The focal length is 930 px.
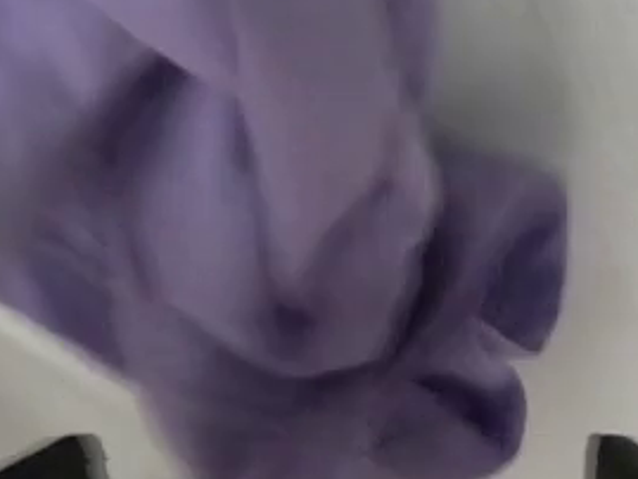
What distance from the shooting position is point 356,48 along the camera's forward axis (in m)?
0.139

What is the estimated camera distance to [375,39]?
0.456 feet

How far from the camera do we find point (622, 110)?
19.2 cm

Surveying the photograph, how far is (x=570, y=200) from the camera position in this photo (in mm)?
213

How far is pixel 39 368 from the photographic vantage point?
31.1 centimetres

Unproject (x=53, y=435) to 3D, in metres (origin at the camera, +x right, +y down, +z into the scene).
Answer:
(-0.099, 0.074, 0.348)

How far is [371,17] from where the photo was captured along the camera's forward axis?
0.137 metres

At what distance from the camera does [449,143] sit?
206mm

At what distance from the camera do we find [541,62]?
187 mm

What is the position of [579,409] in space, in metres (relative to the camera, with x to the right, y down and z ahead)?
(0.080, 0.052, 0.278)

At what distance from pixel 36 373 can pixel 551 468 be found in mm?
178

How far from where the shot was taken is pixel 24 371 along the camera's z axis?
313mm

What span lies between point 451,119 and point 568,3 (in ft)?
0.118

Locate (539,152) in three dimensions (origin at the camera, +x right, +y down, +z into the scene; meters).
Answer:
(0.048, -0.018, 0.203)
